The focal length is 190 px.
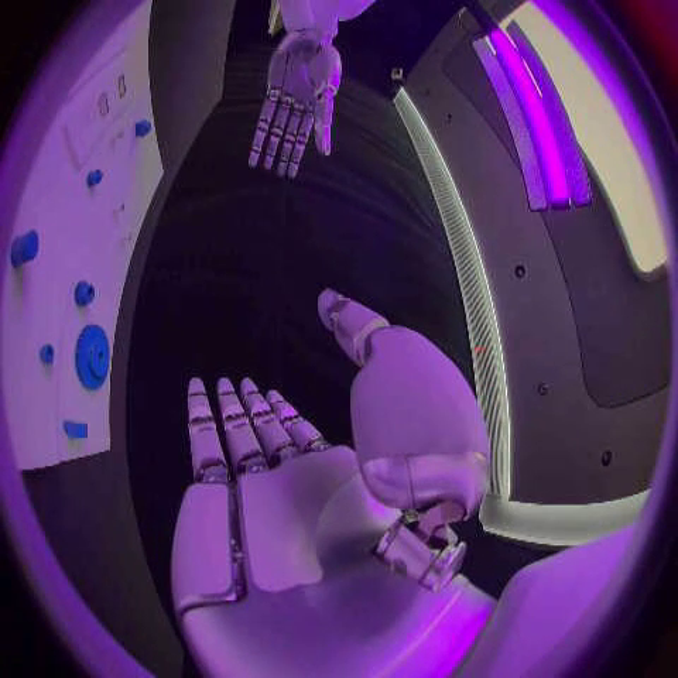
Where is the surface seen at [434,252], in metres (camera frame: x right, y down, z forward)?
(0.634, -0.436, 1.062)

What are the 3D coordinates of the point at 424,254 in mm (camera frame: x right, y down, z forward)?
(531, -392, 1007)

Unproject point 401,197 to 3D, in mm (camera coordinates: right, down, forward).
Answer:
(439, -732, 1061)

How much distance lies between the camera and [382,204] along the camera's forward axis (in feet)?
3.158

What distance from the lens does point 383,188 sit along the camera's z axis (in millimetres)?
1004

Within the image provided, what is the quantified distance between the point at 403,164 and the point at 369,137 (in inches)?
12.10

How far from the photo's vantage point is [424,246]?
1030mm

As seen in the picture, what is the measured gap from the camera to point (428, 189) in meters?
1.243

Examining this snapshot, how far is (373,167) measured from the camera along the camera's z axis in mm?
1021

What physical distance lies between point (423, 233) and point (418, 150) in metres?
0.995

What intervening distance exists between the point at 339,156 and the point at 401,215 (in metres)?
0.468

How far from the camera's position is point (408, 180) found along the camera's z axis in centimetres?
115.0

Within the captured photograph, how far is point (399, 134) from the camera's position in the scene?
1.303 meters

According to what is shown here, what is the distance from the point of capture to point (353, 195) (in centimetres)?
89.3

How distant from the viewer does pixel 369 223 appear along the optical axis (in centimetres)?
88.6
